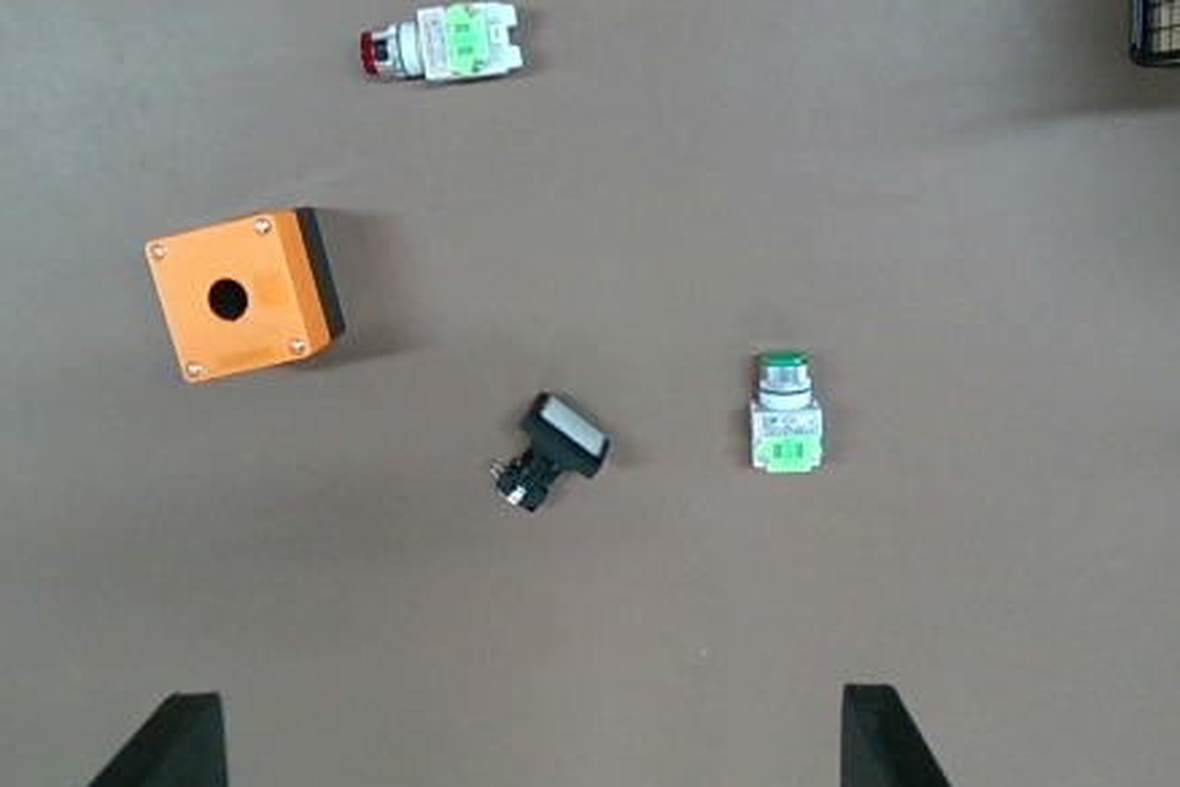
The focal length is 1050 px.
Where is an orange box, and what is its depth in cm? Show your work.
Pixel: (249, 287)
Edges: (164, 316), (329, 274)
Apparent size = sqrt((329 - 164)**2 + (316 - 274)**2) = 170 px
Actual size ~ 8.7 cm
Distance from the camera = focal length * actual size / apparent size = 1050 * 8.7 / 170 = 53.7 cm
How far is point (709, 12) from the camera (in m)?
0.560
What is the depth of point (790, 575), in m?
0.613
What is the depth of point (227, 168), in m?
0.587
